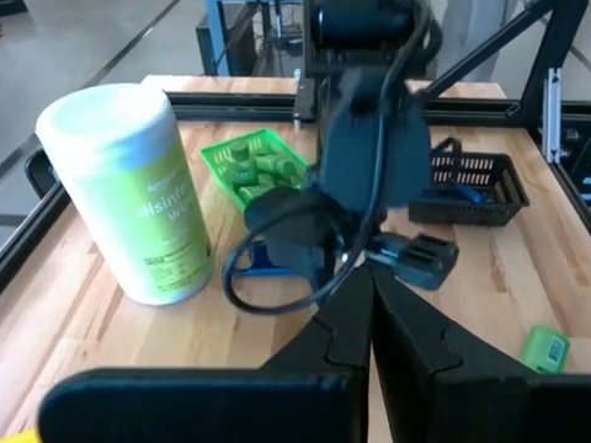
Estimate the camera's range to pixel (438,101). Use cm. 74.0 centimetres
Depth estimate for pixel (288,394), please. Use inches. 1.3 inches
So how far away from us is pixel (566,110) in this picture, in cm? 70.9 centimetres
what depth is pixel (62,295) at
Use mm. 480 millimetres
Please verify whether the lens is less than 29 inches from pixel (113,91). Yes
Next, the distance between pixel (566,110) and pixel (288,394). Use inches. 34.6 inches
